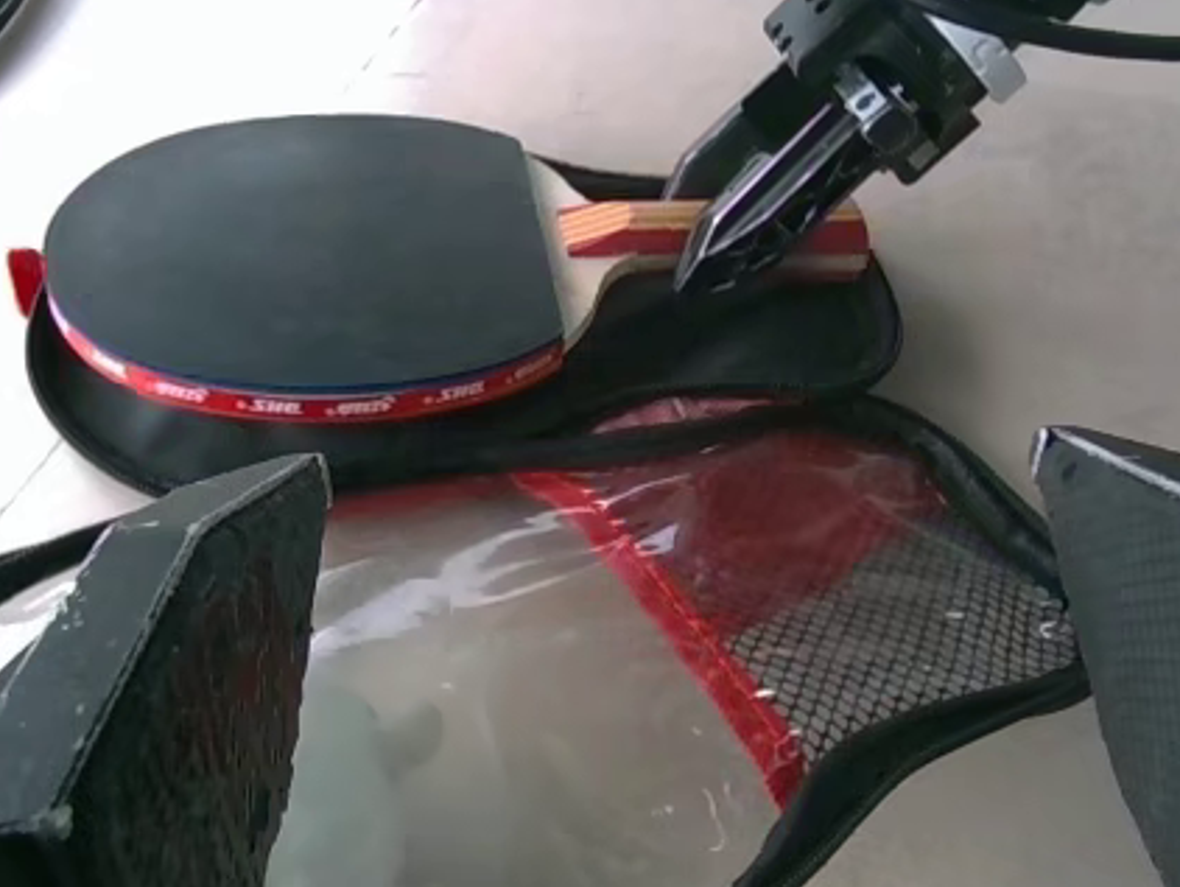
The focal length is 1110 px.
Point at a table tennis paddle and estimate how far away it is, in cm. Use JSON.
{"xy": [300, 267], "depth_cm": 31.1}
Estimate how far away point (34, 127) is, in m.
0.417
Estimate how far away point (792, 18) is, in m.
0.293
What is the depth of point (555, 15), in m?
0.467
